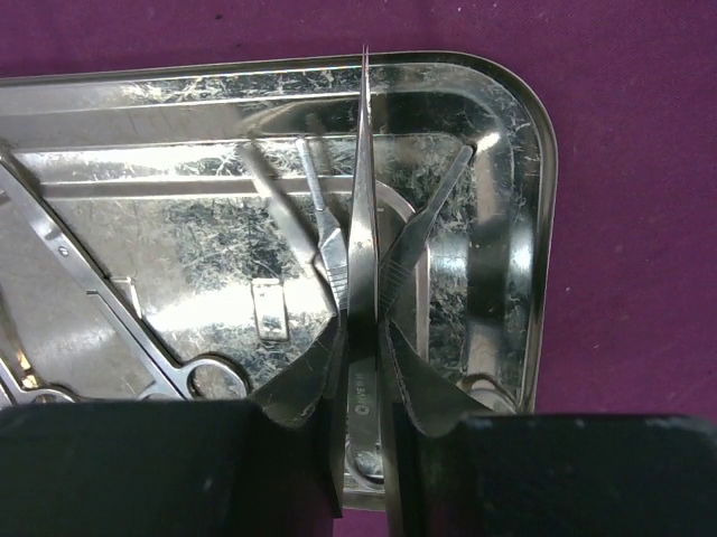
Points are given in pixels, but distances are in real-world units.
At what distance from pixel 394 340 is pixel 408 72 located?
0.079m

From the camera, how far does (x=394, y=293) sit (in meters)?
0.152

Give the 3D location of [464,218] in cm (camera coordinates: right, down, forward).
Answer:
(3.1, -1.9, 14.4)

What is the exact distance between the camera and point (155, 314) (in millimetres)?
172

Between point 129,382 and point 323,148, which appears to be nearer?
point 323,148

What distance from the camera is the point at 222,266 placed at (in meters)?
0.161

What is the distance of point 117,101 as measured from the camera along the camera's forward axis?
14.6 cm

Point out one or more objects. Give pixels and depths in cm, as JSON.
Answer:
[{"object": "held tweezers", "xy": [362, 224], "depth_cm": 13.6}, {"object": "steel tray", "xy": [510, 134], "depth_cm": 13.3}]

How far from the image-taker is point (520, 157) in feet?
0.441

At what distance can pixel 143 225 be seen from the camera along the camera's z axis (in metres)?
0.160

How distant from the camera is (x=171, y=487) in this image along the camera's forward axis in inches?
1.19

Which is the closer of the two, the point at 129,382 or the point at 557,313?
the point at 557,313

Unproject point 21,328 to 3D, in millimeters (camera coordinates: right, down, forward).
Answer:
(-145, 22, 183)

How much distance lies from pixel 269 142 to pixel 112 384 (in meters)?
0.125

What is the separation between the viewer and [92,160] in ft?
0.508

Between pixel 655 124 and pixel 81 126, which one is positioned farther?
pixel 81 126

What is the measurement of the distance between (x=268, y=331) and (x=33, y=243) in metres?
0.098

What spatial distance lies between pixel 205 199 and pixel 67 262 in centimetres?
6.4
